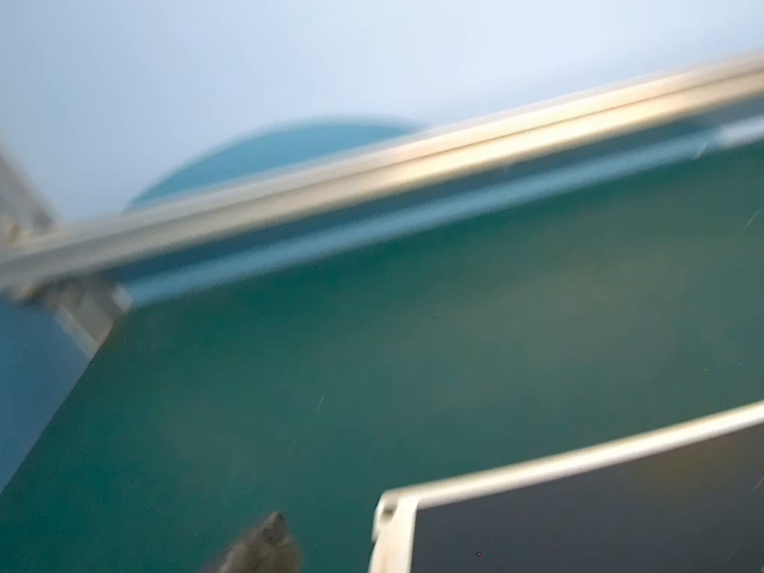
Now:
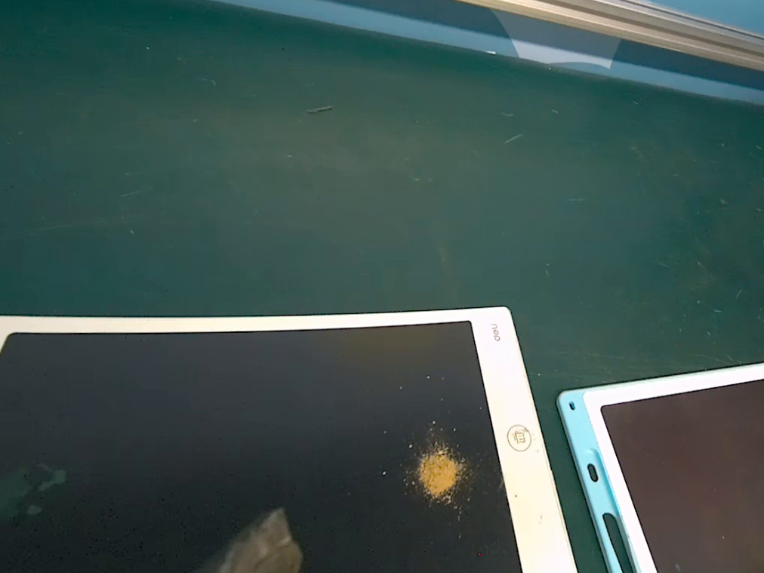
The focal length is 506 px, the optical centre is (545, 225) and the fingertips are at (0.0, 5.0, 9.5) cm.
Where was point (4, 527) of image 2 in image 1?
out of view
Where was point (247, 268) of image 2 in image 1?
[560, 410]
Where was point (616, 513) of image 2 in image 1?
out of view
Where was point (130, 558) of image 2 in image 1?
out of view
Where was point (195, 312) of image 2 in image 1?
[532, 460]
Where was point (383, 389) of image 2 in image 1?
[715, 506]
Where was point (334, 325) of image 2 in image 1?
[648, 446]
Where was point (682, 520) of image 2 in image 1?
out of view
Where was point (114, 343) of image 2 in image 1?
[483, 500]
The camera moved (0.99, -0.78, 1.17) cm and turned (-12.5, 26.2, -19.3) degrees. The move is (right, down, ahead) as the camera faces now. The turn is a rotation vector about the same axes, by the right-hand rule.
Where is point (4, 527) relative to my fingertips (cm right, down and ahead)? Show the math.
In image 1: out of view, so can't triangulate
Depth by eye ≈ 17.4 cm
Right of the camera ≈ -18.8 cm
Down from the camera ≈ 9.7 cm
From the fingertips = (right, down, depth) - fingertips = (-18.8, 9.7, 17.4) - (0.0, 5.0, 9.5) = (-18.8, 4.7, 7.9) cm
Between the fingers? no
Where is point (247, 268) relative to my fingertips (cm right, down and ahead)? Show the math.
In image 1: (560, 410)
Lens distortion: small, but non-square pixels can throw off triangulation
Depth by eye ≈ 26.5 cm
Right of the camera ≈ -15.6 cm
Down from the camera ≈ 2.0 cm
From the fingertips = (right, down, depth) - fingertips = (-15.6, 2.0, 26.5) - (0.0, 5.0, 9.5) = (-15.6, -3.0, 17.0) cm
Between the fingers? no
